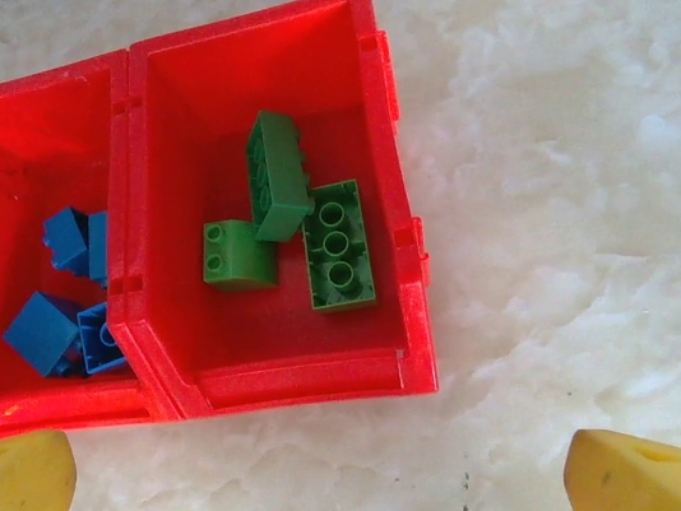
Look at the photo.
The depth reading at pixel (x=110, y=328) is 8.1 inches.
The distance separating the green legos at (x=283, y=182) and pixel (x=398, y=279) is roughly 3.5 inches.
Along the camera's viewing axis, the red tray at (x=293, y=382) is 8.7 inches out.
